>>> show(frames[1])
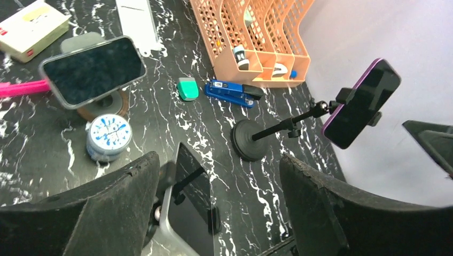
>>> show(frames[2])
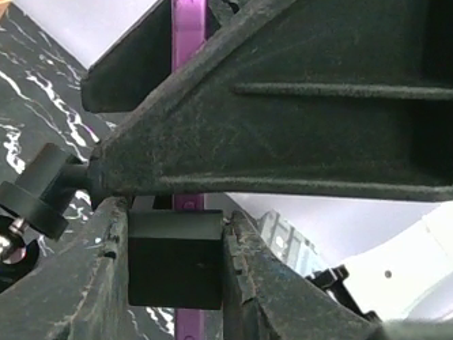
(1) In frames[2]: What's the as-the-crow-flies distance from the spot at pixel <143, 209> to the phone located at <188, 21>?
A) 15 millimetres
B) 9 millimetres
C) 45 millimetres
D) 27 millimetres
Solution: C) 45 millimetres
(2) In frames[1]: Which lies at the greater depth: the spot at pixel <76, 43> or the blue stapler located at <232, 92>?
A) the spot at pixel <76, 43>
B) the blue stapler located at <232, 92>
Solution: B) the blue stapler located at <232, 92>
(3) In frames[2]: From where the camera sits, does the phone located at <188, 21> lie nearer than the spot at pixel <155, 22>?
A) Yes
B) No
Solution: A) Yes
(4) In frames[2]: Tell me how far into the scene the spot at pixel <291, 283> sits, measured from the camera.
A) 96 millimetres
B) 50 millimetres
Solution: A) 96 millimetres
